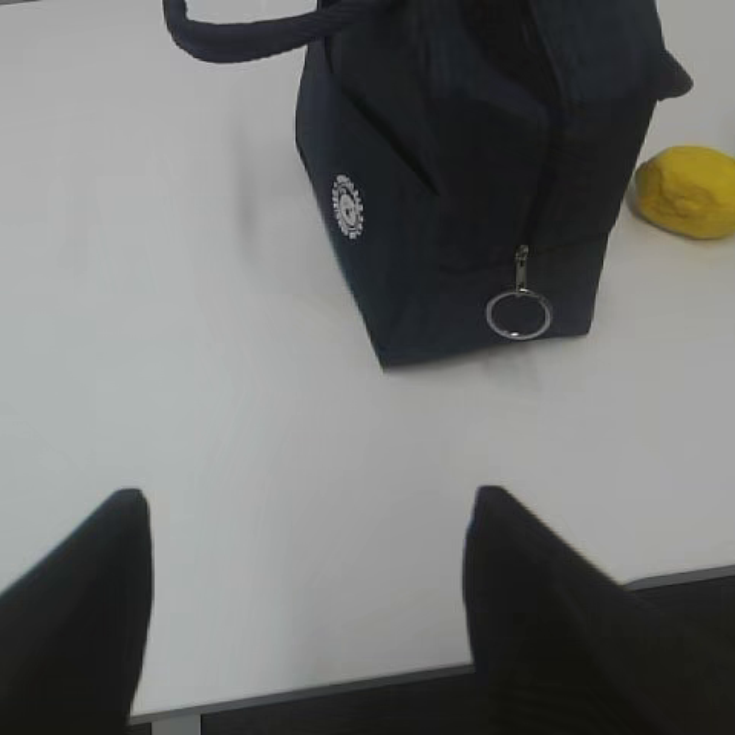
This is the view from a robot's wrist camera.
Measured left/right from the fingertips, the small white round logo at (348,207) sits 0.03 m right.
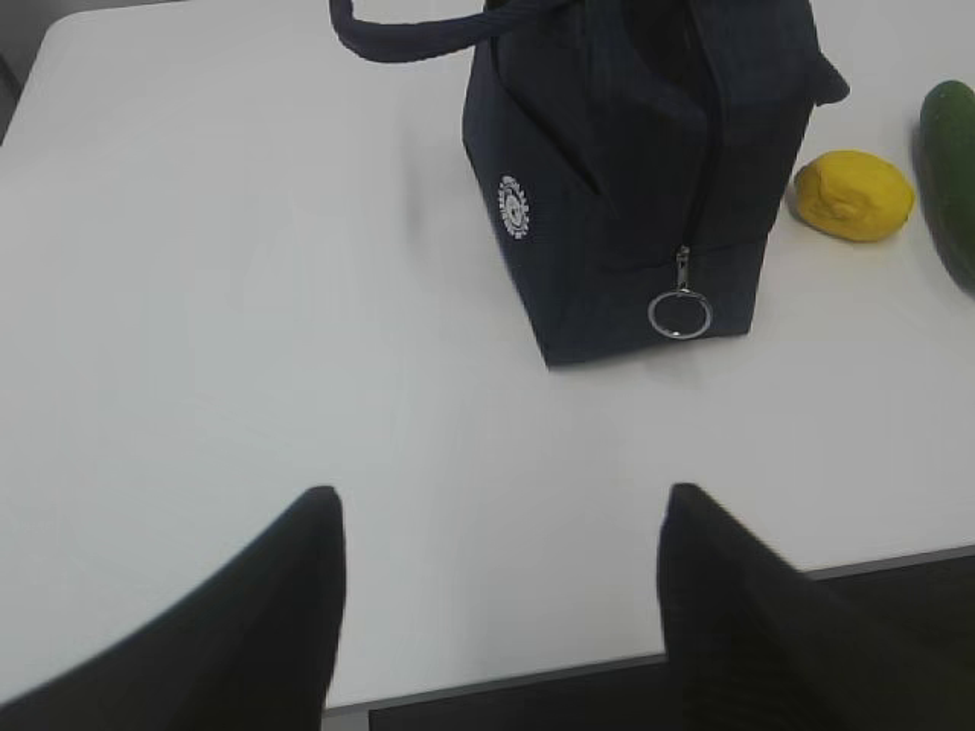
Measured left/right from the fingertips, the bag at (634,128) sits 0.06 m right.
